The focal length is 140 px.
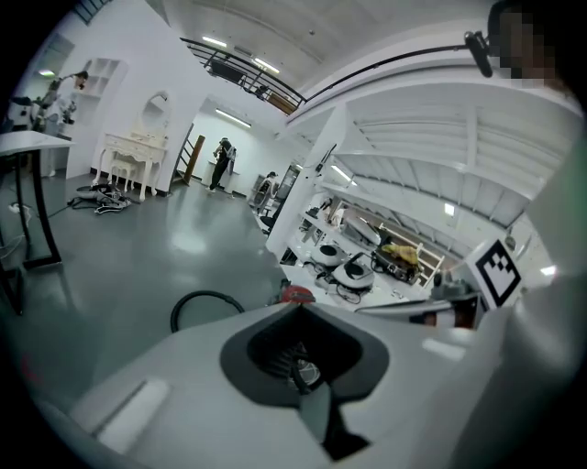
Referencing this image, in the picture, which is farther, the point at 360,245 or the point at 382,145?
the point at 382,145

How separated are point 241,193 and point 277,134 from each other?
2550 mm

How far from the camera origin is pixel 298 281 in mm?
1830

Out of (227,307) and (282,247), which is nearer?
(227,307)

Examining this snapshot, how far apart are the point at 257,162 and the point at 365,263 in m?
4.93

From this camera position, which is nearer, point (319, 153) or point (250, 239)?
point (319, 153)

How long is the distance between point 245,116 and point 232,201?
2.78 metres

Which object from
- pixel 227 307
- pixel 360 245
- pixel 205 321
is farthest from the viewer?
pixel 360 245

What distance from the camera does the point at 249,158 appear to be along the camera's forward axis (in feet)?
14.16

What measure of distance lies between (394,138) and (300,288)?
9.094ft

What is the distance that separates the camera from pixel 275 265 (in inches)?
66.45

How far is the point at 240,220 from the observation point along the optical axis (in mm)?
2571

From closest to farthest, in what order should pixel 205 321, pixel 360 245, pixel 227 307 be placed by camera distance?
pixel 205 321, pixel 227 307, pixel 360 245

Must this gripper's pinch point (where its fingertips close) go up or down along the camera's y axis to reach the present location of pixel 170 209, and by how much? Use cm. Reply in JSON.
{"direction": "up", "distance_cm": 40.2}

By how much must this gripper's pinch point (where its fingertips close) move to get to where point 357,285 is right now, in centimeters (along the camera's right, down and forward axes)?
(46.2, 35.2, 88.7)

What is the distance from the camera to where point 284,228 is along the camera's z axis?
1.84 metres

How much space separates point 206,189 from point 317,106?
3450 mm

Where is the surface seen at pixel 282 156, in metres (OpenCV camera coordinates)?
(-0.574, -2.963, 4.841)

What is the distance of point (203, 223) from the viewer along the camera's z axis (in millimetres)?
1704

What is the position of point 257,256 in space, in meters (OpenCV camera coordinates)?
(-0.497, 0.279, 1.676)

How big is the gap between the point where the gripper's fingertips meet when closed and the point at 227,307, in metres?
1.01

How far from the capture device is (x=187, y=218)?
1597 mm

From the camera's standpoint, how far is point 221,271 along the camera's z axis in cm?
113.6

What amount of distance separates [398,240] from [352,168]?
16.001 ft

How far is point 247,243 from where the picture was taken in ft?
6.11

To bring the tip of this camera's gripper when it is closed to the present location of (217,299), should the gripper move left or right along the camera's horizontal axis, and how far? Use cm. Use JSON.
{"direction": "left", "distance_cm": 58.2}

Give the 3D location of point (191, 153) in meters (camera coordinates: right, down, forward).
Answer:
(-2.701, -2.058, 2.722)
